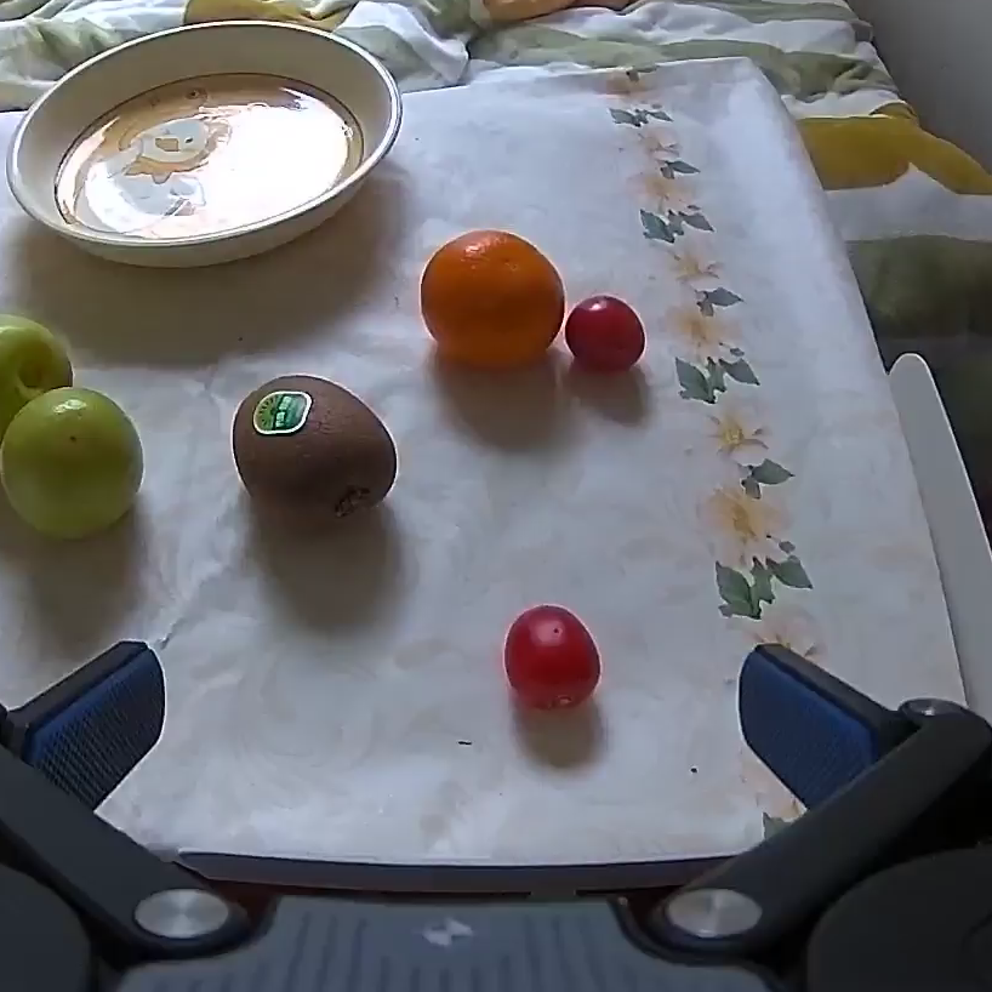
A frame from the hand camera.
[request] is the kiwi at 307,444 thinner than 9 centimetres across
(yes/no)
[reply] yes
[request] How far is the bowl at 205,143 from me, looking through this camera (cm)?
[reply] 44.1 centimetres from the camera.
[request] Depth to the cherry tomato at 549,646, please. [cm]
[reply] Maybe 27.4 centimetres.
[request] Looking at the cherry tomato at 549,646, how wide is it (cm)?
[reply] Close to 2.9 centimetres.
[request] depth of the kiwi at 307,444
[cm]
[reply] It's roughly 29.3 centimetres from the lens.
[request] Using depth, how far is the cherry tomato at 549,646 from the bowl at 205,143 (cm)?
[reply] Just about 31.4 centimetres.
